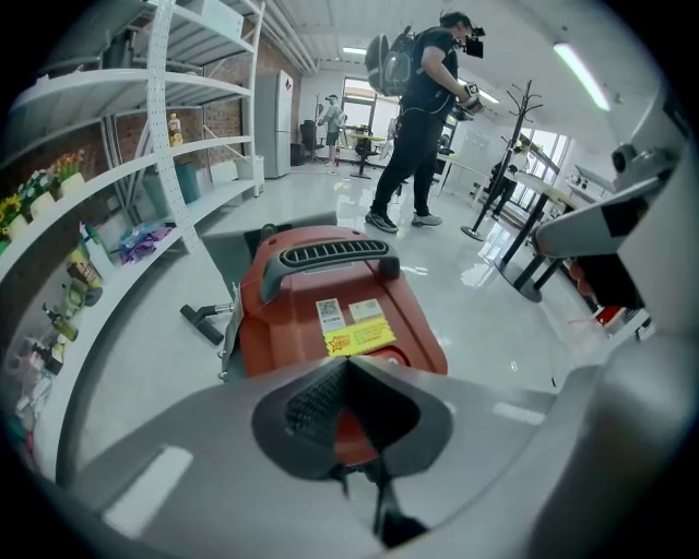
### Give a pixel on the vacuum cleaner, and its distance along the optical axis in mm.
(327, 312), 136 mm

